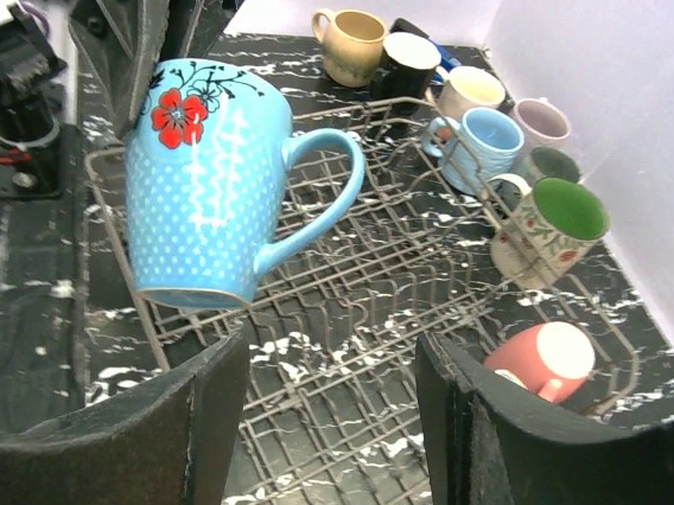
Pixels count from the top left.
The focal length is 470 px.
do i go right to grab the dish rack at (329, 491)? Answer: no
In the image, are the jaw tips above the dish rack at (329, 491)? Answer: yes
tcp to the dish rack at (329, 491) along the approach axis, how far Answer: approx. 4.7 cm
